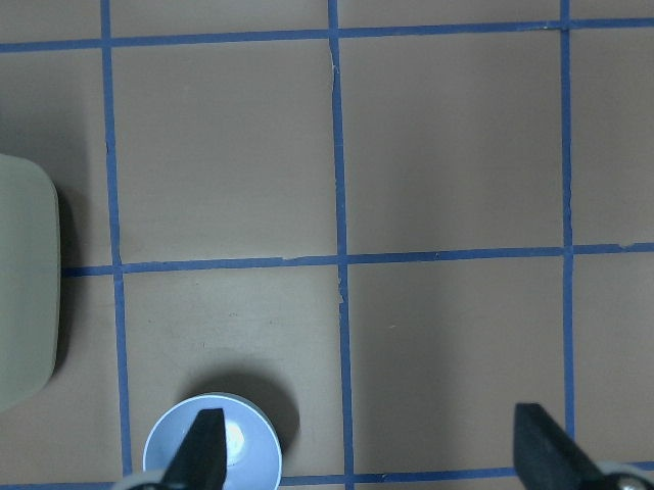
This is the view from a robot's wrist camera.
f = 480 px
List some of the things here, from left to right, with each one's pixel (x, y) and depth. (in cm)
pale green plastic container: [30, 255], 44.8 cm
light blue cup: [253, 450], 51.1 cm

